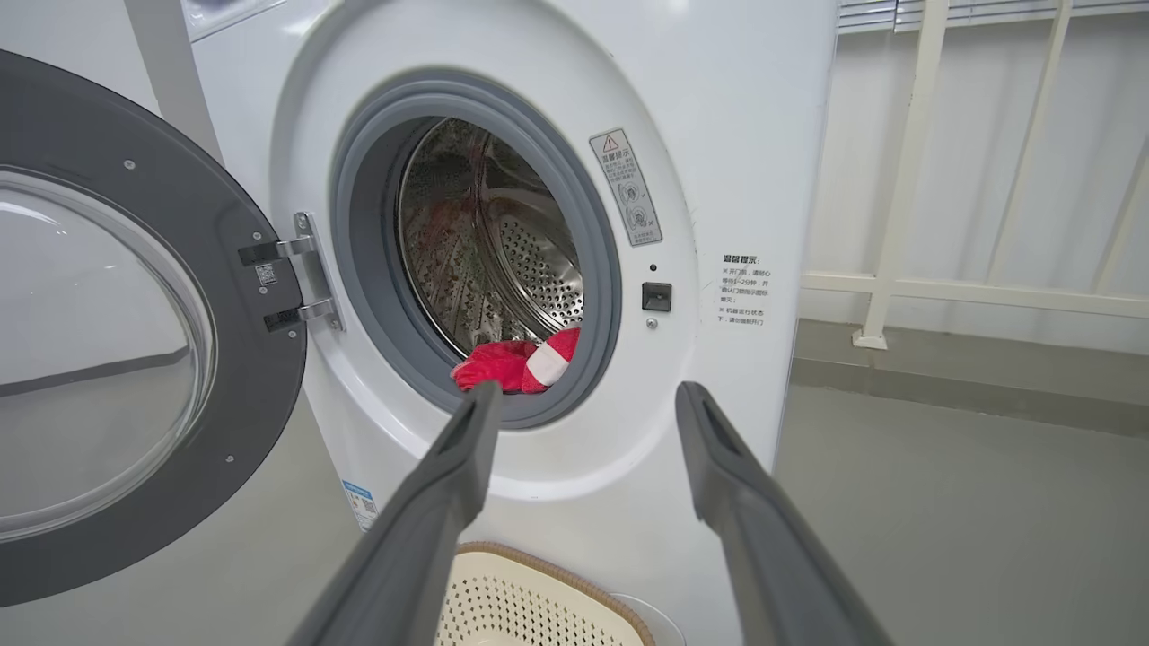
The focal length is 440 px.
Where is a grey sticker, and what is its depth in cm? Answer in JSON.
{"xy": [625, 187], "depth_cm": 31.7}
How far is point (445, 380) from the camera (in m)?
0.534
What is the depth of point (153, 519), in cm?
43.4
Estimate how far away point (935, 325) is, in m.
1.164
